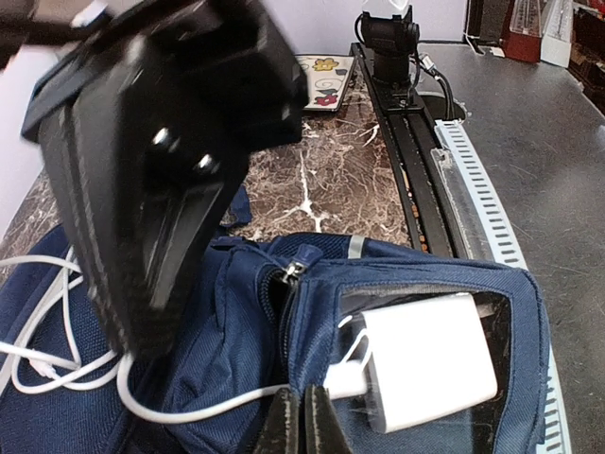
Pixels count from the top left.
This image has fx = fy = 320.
Tell me if the white charger block seen at column 429, row 363 is farther away than the notebook seen at column 325, row 71. Write 1 for yes and 0 for no. Answer: 0
Give me the depth of the black rail seen at column 416, row 162. Report lengths in meters. Answer: 0.397 meters
Work out whether the point at column 112, row 271 or the point at column 214, row 375 is the more distant one. Answer: the point at column 214, row 375
Quick one: depth of the point at column 136, row 306? Report lengths in meters. Answer: 0.081 meters
Please report the distance between the lens and the point at column 546, row 340. Report lengths in meters. Answer: 0.111 meters
